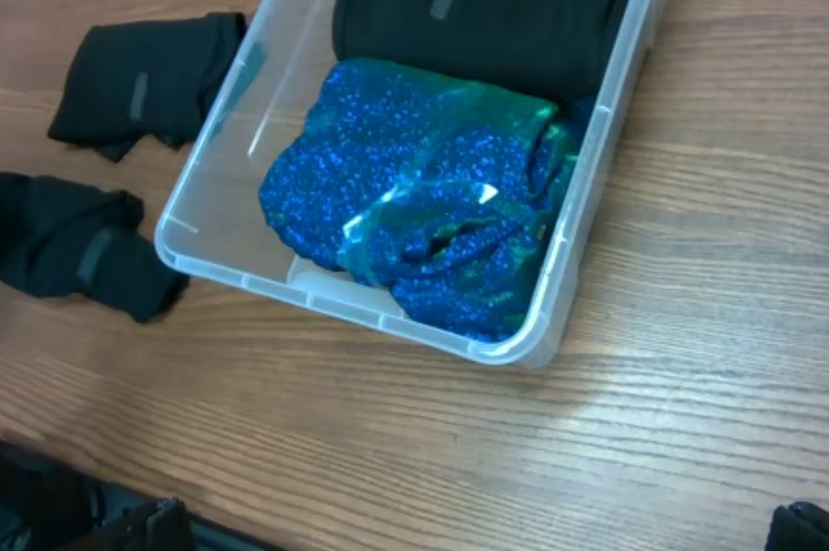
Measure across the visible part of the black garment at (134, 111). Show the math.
Actual span ≈ 15.1 cm
Opposite edges: (117, 160), (167, 22)
Apparent span = sqrt((167 - 117)^2 + (160 - 22)^2) = 147 px
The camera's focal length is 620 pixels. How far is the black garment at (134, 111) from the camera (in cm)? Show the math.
Depth = focal length * actual span / apparent span = 620 * 15.1 / 147 = 63.7 cm
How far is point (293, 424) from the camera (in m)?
0.50
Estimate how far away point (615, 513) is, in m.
0.41
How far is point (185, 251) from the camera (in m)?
0.43
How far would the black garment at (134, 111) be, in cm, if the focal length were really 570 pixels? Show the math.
Depth = focal length * actual span / apparent span = 570 * 15.1 / 147 = 58.6 cm
